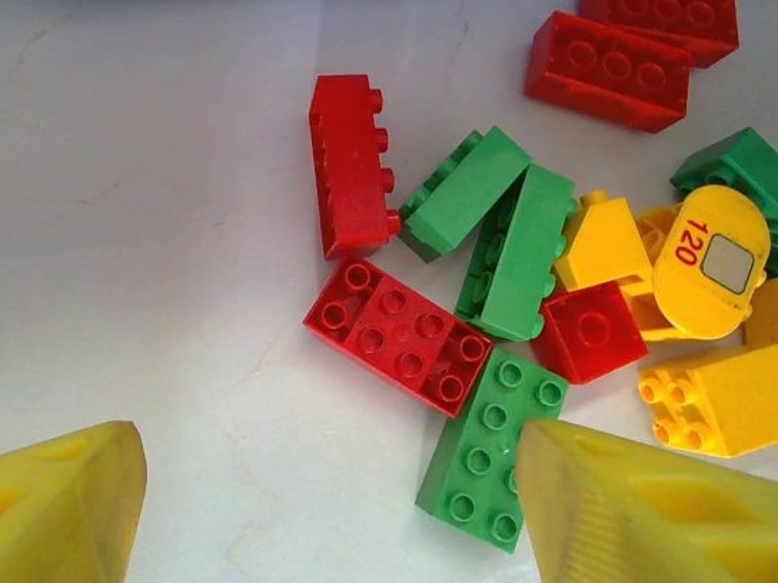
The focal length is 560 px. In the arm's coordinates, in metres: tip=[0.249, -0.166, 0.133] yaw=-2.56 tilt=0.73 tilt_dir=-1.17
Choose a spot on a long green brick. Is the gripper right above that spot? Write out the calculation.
Long green brick: at (741, 162)
Where the gripper would land: (278, 419)
Error right in the image ~ 0.180 m
Error up in the image ~ 0.096 m
Image right, in the arm's axes = (cos(yaw), sin(yaw)) = (cos(-2.56), sin(-2.56)) = (-0.836, -0.549)
Image up, in the arm's axes = (-sin(yaw), cos(yaw)) = (0.549, -0.836)
Move = error right * image right + error up * image up = 0.180 * (-0.836, -0.549) + 0.096 * (0.549, -0.836) = (-0.098, -0.179) m
Target = tip + move = (0.249, -0.166) + (-0.098, -0.179) = (0.151, -0.345) m
Distance to move = sqrt((-0.098)**2 + (-0.179)**2) = 0.204 m
Lined up (within 0.02 m)? 0.204 >= 0.02, so no
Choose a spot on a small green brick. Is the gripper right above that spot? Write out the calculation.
Small green brick: at (509, 277)
Where the gripper would land: (278, 419)
Error right in the image ~ 0.078 m
Error up in the image ~ 0.048 m
Image right, in the arm's axes = (cos(yaw), sin(yaw)) = (cos(-2.56), sin(-2.56)) = (-0.836, -0.549)
Image up, in the arm's axes = (-sin(yaw), cos(yaw)) = (0.549, -0.836)
Move = error right * image right + error up * image up = 0.078 * (-0.836, -0.549) + 0.048 * (0.549, -0.836) = (-0.039, -0.083) m
Target = tip + move = (0.249, -0.166) + (-0.039, -0.083) = (0.210, -0.249) m
Distance to move = sqrt((-0.039)**2 + (-0.083)**2) = 0.092 m
Lined up (within 0.02 m)? 0.092 >= 0.02, so no
